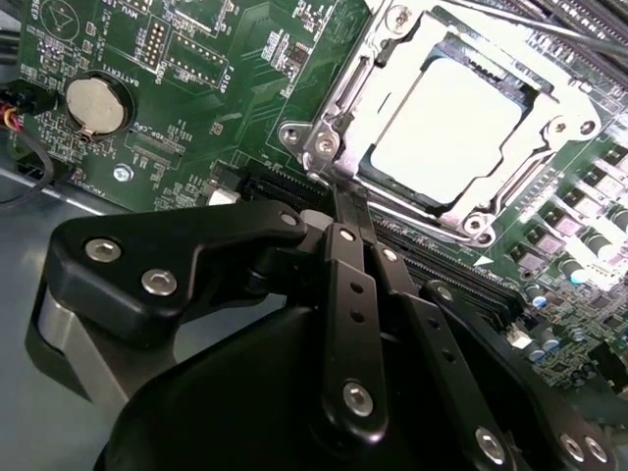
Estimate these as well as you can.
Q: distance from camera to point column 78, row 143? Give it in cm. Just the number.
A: 15.0
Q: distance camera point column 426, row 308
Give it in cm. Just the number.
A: 9.7
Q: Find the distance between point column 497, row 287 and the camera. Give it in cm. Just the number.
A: 18.0
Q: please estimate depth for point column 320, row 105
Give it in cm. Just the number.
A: 14.0
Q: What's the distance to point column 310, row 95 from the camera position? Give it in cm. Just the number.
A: 13.8
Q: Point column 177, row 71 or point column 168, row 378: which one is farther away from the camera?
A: point column 177, row 71
